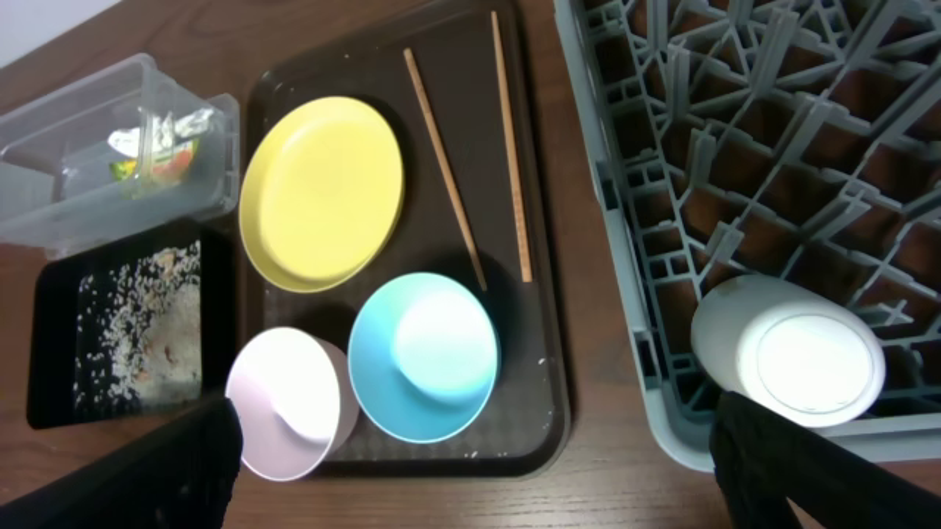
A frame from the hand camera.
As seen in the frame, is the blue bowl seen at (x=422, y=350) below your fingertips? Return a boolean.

false

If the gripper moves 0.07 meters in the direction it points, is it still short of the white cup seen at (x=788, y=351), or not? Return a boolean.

true

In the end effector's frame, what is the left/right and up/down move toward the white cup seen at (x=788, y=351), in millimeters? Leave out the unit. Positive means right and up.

(+141, -51)

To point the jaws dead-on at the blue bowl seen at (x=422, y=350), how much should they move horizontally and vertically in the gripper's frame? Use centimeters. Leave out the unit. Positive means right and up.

(-3.6, -15.2)

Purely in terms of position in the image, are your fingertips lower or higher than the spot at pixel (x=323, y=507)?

higher

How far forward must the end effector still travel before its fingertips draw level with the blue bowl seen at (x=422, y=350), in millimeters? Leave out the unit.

247

